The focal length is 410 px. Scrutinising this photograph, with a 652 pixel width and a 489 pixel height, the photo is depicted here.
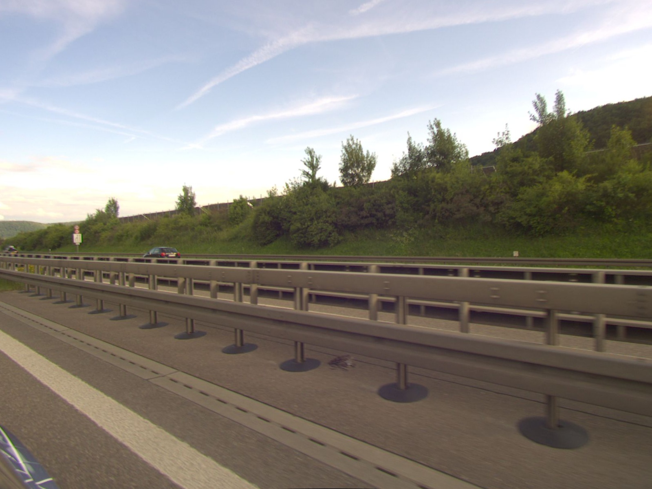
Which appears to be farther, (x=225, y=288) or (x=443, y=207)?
(x=443, y=207)

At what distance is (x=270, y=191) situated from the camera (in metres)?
42.7

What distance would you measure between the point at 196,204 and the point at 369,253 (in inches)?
1582

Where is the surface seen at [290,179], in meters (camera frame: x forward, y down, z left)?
(44.11, -6.87, 3.88)

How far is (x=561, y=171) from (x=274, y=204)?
25980mm

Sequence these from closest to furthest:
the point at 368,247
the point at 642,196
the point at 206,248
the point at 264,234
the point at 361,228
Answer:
the point at 642,196, the point at 368,247, the point at 361,228, the point at 264,234, the point at 206,248

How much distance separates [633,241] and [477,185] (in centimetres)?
974

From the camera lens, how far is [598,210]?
73.7 feet

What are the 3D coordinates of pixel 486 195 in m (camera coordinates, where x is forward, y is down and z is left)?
(27.79, -3.30, -11.03)

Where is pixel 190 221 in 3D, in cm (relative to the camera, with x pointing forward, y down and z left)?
(5550, -312, 1830)

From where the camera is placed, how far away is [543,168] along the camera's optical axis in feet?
87.1

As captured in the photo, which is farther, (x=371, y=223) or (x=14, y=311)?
(x=371, y=223)

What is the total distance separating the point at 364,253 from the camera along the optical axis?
31431 mm

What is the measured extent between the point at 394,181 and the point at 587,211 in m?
14.6

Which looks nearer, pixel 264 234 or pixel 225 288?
pixel 225 288

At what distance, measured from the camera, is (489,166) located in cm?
3328

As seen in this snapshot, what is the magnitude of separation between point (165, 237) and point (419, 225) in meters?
40.5

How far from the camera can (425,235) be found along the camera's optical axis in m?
29.7

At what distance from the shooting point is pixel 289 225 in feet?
128

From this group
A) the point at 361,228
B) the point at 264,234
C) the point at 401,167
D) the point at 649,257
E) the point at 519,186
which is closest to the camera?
the point at 649,257

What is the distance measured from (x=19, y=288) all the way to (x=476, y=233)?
24405 mm

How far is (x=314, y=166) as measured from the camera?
44535 mm

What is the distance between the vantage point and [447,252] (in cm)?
2714
